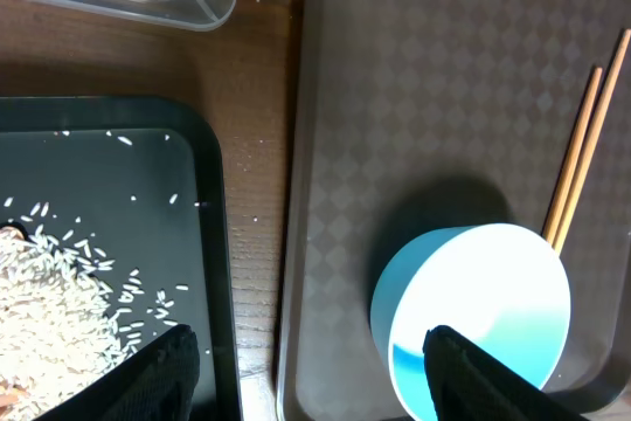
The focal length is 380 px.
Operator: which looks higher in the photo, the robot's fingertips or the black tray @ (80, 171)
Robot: the black tray @ (80, 171)
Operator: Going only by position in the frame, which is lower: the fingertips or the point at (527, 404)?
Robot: the point at (527, 404)
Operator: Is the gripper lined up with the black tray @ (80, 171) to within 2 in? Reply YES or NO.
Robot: NO
